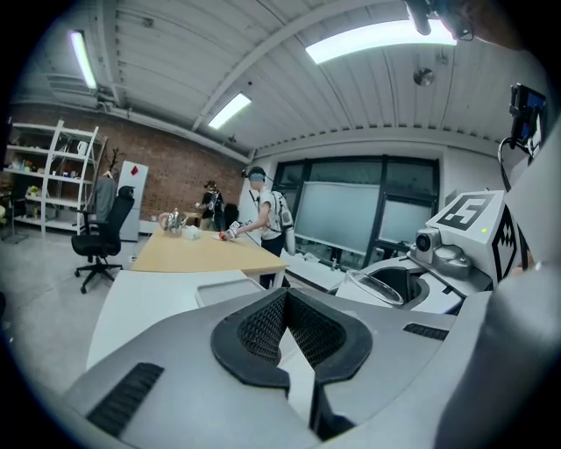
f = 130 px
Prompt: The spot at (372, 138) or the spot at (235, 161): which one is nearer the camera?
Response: spot at (372, 138)

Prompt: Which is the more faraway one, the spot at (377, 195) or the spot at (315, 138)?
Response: spot at (315, 138)

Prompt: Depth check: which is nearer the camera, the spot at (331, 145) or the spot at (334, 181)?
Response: spot at (331, 145)

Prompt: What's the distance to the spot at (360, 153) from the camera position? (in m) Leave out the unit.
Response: 2.15

